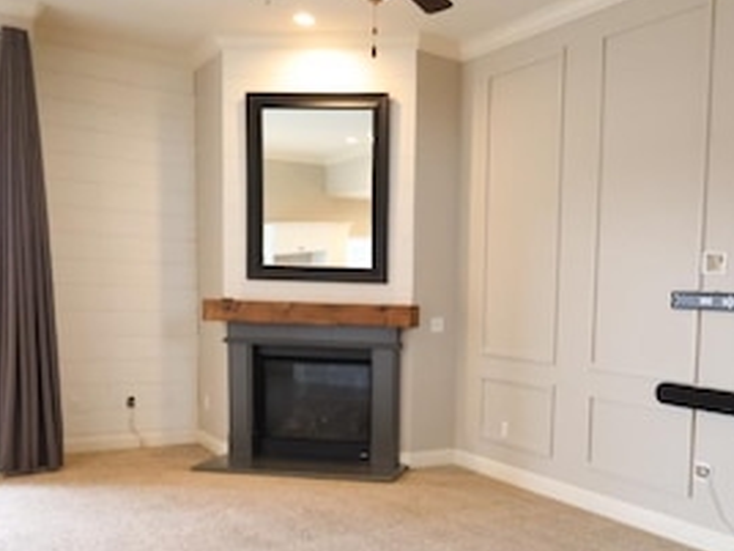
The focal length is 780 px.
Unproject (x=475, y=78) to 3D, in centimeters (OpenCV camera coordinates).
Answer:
(82, -140, 578)

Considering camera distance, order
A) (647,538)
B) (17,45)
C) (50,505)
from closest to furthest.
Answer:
(647,538), (50,505), (17,45)

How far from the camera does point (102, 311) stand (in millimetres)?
6552

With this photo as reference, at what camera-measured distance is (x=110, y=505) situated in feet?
16.2

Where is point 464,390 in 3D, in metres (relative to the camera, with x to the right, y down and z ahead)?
(0.75, 0.87, 5.81)

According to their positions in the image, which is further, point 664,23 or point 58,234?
point 58,234

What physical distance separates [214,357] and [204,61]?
7.51ft

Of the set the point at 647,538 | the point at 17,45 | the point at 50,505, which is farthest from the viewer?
the point at 17,45

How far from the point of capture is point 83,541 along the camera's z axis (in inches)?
168

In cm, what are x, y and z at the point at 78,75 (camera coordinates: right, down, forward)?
(-200, -140, 652)

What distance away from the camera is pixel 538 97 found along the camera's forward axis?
5.18 meters

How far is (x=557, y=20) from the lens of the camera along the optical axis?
5027mm

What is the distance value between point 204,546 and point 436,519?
49.5 inches

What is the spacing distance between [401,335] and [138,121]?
2688 millimetres

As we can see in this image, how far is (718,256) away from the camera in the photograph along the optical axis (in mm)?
3814

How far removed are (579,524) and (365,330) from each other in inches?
83.8

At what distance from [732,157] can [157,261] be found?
4557mm

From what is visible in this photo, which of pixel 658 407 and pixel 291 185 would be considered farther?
pixel 291 185

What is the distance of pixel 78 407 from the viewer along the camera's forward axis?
6.46 m

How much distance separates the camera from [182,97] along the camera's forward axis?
6.85m

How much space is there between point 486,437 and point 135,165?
11.2ft

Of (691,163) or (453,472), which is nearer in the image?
(691,163)

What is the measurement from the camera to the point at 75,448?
6.44 meters
